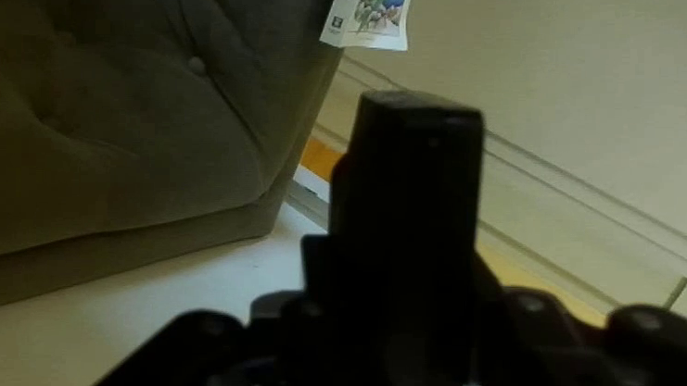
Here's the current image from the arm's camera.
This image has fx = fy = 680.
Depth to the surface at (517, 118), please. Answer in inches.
Around 80.7 inches.
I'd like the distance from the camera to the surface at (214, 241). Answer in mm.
Around 839 millimetres.
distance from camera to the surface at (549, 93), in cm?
Around 197.2 centimetres.
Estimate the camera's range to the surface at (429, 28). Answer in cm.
Around 206.7 centimetres.
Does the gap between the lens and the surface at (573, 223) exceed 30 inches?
Yes.
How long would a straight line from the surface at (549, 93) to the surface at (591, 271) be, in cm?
Around 55.2 centimetres.
